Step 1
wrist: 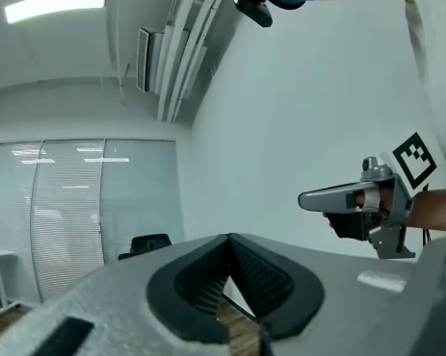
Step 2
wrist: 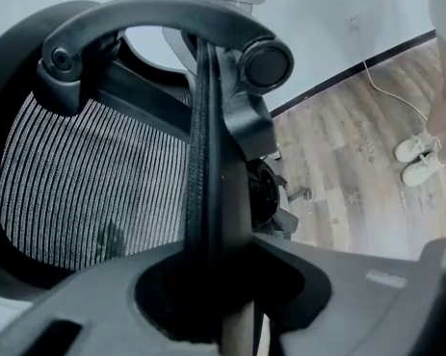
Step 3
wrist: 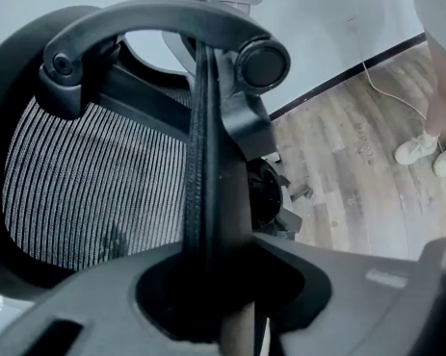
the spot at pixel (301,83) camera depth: 87 centimeters
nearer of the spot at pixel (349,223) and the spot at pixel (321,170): The spot at pixel (349,223)
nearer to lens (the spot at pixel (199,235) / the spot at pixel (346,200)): The spot at pixel (199,235)
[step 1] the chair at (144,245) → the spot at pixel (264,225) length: 86 centimeters
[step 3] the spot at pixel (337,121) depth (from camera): 81 centimeters
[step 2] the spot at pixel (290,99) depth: 103 centimeters
